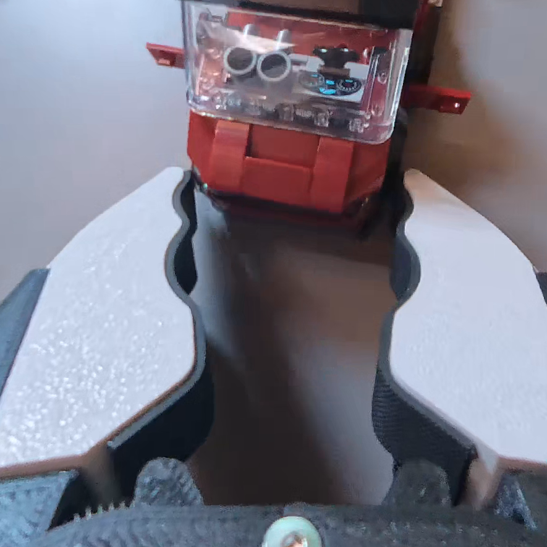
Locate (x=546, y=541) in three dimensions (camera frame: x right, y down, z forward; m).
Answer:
(0.030, 0.028, 0.057)

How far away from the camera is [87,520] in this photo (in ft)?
0.19

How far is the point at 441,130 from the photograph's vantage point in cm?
14.4

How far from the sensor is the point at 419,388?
2.84 inches

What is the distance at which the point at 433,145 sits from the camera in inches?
5.65

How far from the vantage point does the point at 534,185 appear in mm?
139

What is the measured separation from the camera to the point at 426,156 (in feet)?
0.47

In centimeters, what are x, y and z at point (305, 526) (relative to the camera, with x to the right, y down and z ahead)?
(0.4, 2.6, 5.6)

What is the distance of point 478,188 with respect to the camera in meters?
0.14

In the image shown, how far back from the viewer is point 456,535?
0.05m

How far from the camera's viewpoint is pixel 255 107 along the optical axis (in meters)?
0.11
